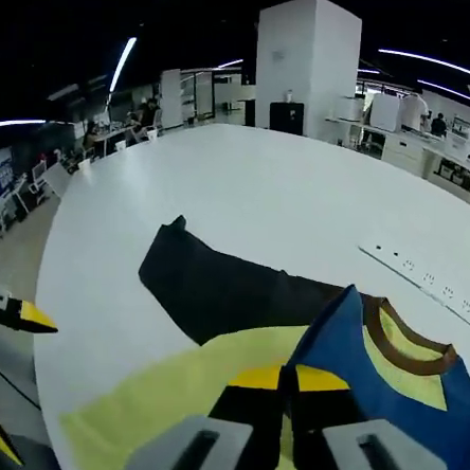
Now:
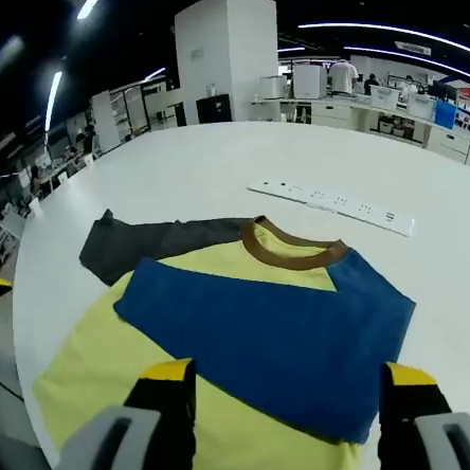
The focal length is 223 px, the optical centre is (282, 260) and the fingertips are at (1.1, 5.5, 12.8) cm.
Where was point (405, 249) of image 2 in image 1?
out of view
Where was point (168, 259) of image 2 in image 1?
[284, 330]
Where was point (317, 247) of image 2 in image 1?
[434, 350]
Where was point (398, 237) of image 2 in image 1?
out of view
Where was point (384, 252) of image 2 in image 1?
out of view
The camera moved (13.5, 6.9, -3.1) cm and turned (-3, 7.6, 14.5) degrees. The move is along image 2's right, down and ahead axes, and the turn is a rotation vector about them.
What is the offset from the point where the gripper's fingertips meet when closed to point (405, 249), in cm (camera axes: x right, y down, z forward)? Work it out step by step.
Same point in image 1: out of view, so can't triangulate
Depth by eye ≈ 27.0 cm
Right of the camera ≈ 16.7 cm
Down from the camera ≈ -1.5 cm
From the fingertips = (right, down, depth) - fingertips = (16.7, -1.5, 27.0) - (1.1, 5.5, 12.8) = (15.6, -7.0, 14.2) cm
Between the fingers? no
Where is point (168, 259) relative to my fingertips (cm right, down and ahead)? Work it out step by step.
Same point in image 1: (284, 330)
Lens distortion: too large to triangulate
Depth by eye ≈ 27.0 cm
Right of the camera ≈ -15.2 cm
Down from the camera ≈ -0.1 cm
From the fingertips = (right, down, depth) - fingertips = (-15.2, -0.1, 27.0) - (1.1, 5.5, 12.8) = (-16.3, -5.6, 14.2) cm
Between the fingers? no
